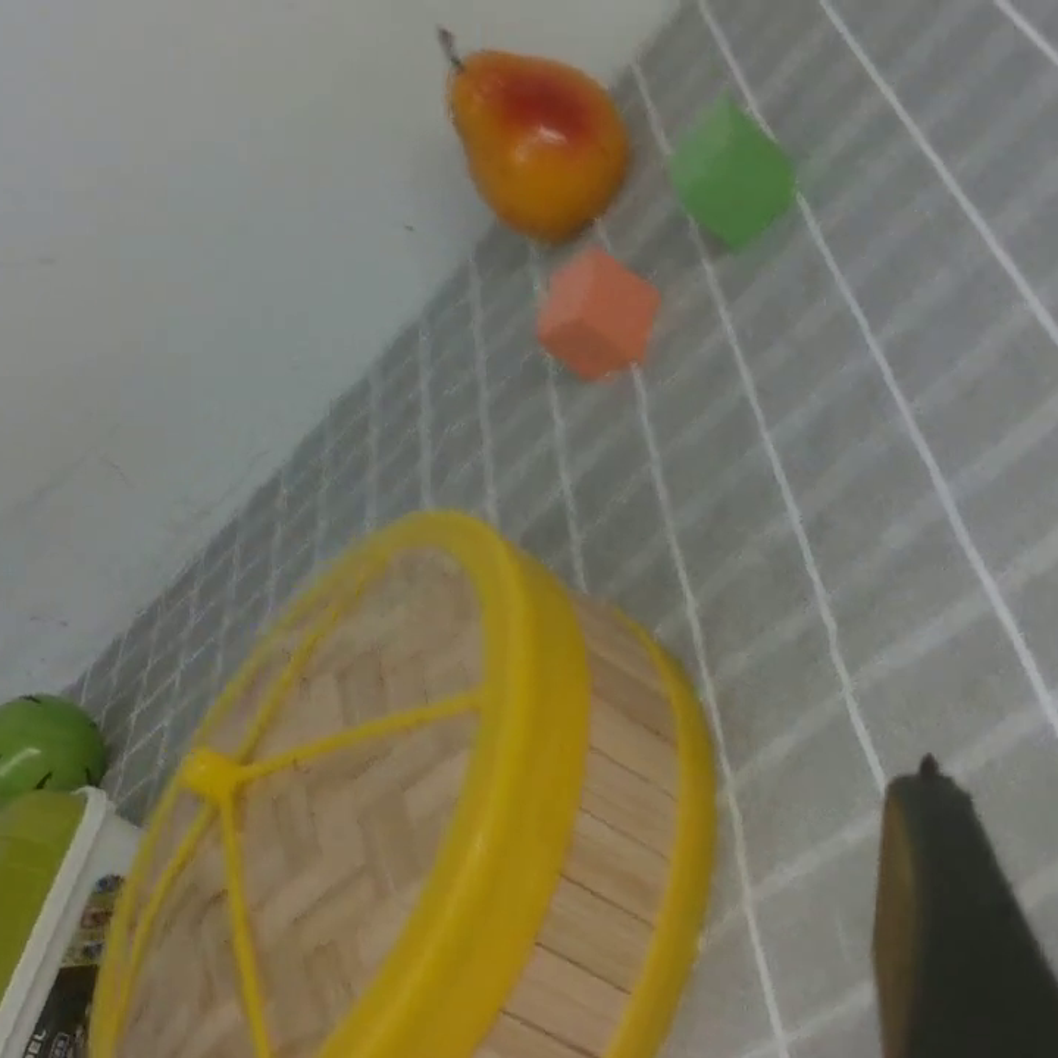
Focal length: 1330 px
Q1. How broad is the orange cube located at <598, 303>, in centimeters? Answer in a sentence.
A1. The real-world width of the orange cube located at <598, 303> is close to 5 centimeters.

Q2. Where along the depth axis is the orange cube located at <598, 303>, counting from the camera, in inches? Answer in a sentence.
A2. In this image, the depth of the orange cube located at <598, 303> is roughly 22 inches.

